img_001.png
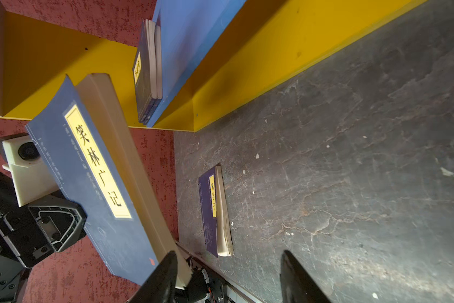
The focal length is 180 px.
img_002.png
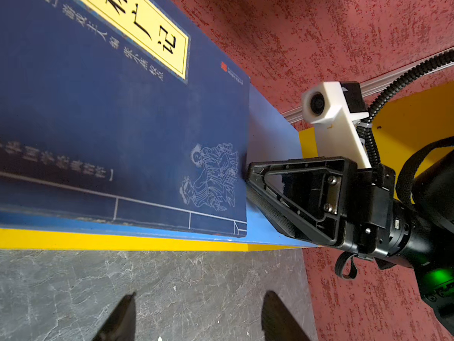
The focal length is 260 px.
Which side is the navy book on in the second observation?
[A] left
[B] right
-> [A]
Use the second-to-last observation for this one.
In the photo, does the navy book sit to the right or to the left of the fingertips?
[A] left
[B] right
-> [A]
